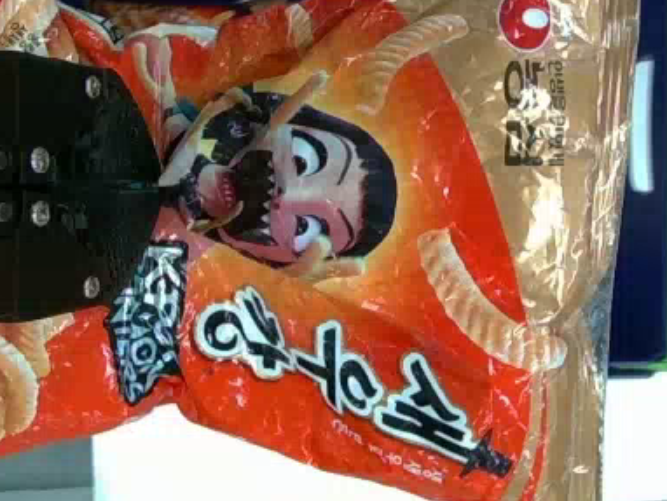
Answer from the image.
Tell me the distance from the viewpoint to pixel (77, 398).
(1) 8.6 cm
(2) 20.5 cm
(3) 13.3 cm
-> (2) 20.5 cm
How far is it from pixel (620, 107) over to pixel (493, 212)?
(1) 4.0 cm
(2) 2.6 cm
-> (1) 4.0 cm
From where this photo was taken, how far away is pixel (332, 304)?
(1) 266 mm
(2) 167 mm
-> (2) 167 mm
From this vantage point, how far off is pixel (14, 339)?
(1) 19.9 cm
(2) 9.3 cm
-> (1) 19.9 cm
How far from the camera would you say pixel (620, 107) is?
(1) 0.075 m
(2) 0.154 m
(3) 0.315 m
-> (2) 0.154 m
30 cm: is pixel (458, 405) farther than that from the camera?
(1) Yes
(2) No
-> (2) No
